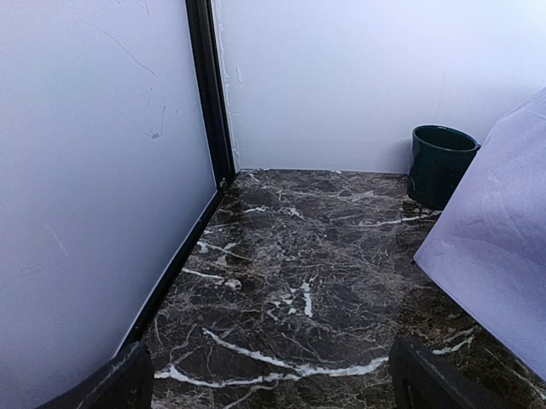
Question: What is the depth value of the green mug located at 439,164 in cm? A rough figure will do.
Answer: 30 centimeters

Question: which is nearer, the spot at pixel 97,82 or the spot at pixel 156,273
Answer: the spot at pixel 97,82

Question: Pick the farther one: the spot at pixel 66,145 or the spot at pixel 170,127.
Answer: the spot at pixel 170,127

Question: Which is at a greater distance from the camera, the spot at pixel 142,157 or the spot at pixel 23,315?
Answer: the spot at pixel 142,157

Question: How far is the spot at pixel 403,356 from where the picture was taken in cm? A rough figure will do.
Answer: 8 centimeters

